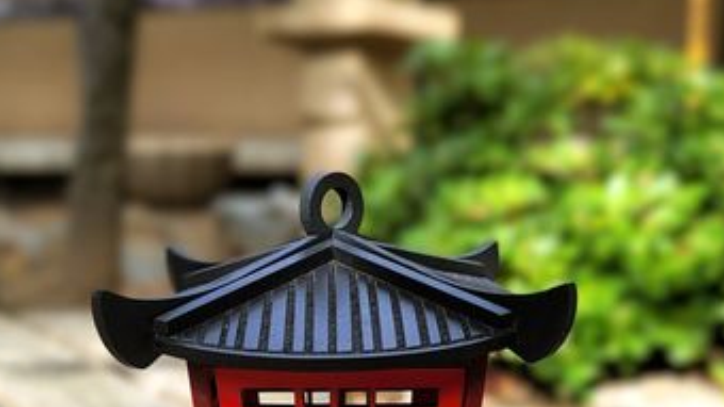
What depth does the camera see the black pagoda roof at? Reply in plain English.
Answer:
464 mm, roughly.
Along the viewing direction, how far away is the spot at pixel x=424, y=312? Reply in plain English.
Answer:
Approximately 463 mm.
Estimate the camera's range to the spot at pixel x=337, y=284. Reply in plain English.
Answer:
About 471 mm from the camera.
